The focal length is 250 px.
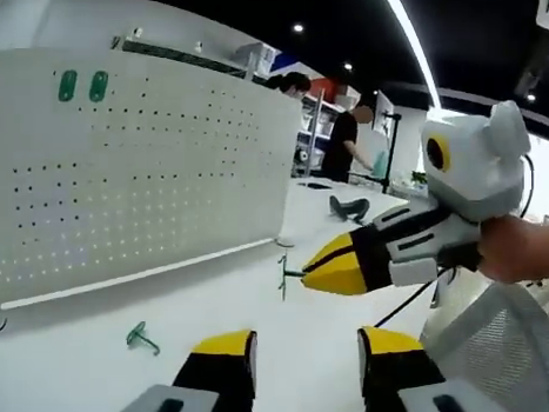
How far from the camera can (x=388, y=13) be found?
2.175 metres

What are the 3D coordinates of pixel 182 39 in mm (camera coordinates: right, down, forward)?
(-1143, -1959, 2326)

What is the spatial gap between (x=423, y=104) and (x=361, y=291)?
20.446ft

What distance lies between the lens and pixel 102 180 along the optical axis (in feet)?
1.017

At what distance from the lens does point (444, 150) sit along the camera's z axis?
0.417 ft

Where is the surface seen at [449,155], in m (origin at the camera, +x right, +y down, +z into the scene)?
(0.108, -0.033, 0.125)

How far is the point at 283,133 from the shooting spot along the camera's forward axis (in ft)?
1.907

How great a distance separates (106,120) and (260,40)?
3.697 meters

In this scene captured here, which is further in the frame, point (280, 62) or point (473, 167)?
point (280, 62)

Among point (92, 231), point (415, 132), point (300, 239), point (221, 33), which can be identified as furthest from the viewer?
point (415, 132)

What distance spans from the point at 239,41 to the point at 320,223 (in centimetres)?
316.4

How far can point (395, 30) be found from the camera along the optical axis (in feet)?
8.208

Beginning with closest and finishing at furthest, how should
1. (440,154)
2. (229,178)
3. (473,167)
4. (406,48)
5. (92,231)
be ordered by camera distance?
(473,167) → (440,154) → (92,231) → (229,178) → (406,48)

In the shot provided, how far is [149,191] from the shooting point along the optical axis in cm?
37.7

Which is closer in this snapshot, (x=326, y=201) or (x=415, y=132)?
(x=326, y=201)

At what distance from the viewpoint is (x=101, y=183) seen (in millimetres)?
309

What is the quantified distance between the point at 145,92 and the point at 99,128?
0.293 feet

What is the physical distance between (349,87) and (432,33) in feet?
8.469

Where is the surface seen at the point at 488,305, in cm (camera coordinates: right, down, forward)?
(28.7, 13.5, 22.3)

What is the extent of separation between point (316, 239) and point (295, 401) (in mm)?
532

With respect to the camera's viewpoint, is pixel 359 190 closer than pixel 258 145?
No

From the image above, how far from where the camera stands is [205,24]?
2436mm

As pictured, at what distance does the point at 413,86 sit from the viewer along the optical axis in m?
4.144
